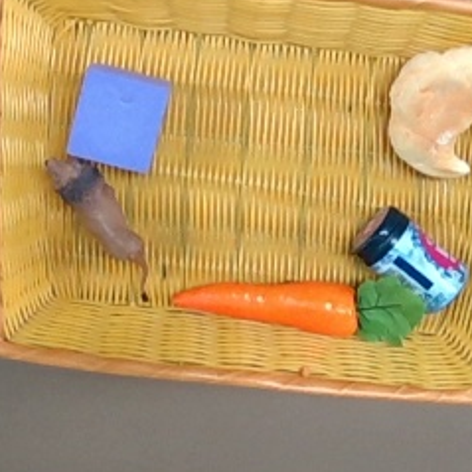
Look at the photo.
[request] If the arm reached for the image centre instead of the purple cube at (x=119, y=121), which way would it need to shift to reach the purple cube at (x=119, y=121), left or right?
[reply] Left
[request] For the sentence 'the yellow wicker tray at (x=277, y=164) is ___ than the purple cube at (x=119, y=121)', which word would give a wrong statement, smaller or bigger?
[reply] Smaller
[request] Which of the yellow wicker tray at (x=277, y=164) or the purple cube at (x=119, y=121) would be the wrong answer to 'which is bigger in real life?'
[reply] The purple cube
